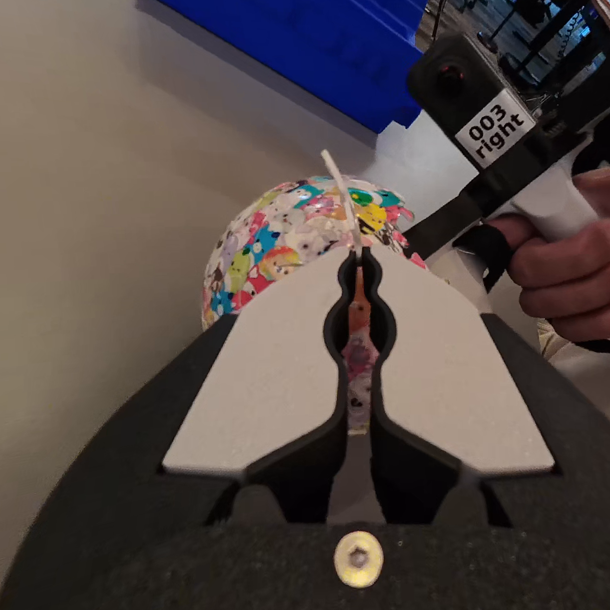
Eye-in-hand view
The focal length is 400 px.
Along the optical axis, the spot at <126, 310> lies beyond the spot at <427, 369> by 16.0 centimetres.
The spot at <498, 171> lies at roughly 19.1 centimetres from the camera.
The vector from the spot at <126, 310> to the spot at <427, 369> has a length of 19.9 centimetres.
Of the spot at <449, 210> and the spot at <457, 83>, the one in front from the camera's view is the spot at <449, 210>.
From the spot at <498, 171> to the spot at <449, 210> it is 3.9 centimetres.
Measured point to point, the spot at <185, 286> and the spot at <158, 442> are 19.6 centimetres apart.
